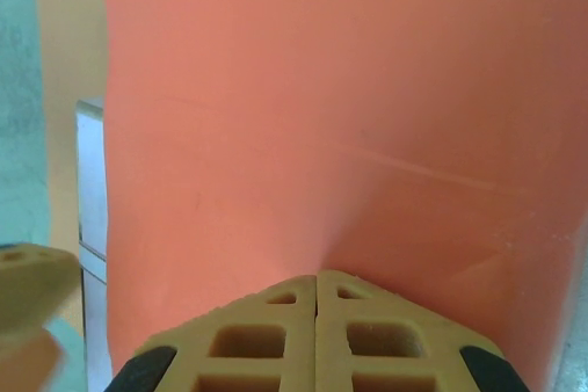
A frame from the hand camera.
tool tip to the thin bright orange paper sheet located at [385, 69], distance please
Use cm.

Around 4.8 cm to the thin bright orange paper sheet.

